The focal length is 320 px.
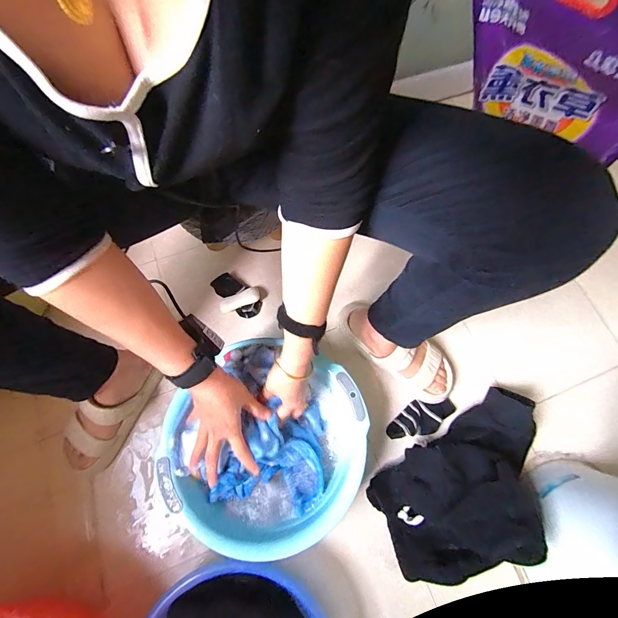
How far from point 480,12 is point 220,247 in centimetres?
63.4

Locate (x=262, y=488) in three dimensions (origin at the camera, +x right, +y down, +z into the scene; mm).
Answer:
(-76, 292, 520)

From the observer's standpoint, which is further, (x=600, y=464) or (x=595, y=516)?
(x=600, y=464)

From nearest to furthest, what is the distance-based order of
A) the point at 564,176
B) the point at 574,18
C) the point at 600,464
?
the point at 564,176
the point at 574,18
the point at 600,464

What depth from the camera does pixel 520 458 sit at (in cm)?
58.7

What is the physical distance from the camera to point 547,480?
0.54m

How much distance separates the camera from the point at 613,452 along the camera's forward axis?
0.59m

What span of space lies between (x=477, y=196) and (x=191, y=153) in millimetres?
228

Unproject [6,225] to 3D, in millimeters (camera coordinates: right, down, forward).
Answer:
(-239, -66, 252)

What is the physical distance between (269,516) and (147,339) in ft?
1.20

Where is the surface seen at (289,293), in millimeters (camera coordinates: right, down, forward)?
(-24, -19, 391)

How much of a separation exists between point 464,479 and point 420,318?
287 millimetres

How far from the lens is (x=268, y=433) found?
47.5cm

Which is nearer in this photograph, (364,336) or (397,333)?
(397,333)

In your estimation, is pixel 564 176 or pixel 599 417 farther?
pixel 599 417

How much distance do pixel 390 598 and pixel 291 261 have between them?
578 millimetres

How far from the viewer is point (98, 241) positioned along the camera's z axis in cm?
30.3

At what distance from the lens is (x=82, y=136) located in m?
0.20

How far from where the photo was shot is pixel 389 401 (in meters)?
0.63

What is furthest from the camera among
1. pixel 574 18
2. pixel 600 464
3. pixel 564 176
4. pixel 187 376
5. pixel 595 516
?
pixel 600 464

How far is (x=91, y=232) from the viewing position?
300mm

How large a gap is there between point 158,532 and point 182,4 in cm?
68.2

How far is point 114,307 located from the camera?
0.32 meters
